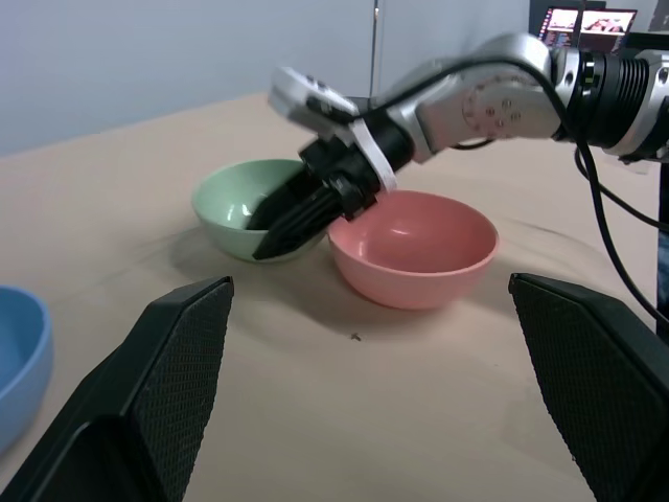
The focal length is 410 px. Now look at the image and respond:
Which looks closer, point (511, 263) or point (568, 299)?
point (568, 299)

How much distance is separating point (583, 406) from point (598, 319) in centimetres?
1.6

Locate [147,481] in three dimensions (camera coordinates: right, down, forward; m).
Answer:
(-0.028, 0.034, 0.061)

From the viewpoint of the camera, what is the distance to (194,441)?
0.247 feet

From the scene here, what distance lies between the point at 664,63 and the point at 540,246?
17.6 centimetres

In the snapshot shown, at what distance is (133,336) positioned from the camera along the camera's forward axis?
6.9 centimetres

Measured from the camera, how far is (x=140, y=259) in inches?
14.43

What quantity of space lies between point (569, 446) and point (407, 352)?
201mm

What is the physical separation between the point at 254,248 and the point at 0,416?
183mm

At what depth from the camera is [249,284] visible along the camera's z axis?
33.3cm

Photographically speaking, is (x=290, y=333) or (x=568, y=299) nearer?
(x=568, y=299)

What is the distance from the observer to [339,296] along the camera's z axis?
321 mm

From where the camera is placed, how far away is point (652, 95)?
10.06 inches

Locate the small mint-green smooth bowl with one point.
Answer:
(246,204)

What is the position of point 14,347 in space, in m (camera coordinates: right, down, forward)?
(-0.194, 0.058, 0.247)

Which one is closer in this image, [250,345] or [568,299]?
[568,299]

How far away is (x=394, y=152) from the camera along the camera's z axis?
0.977 feet

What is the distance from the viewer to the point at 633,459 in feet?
0.203
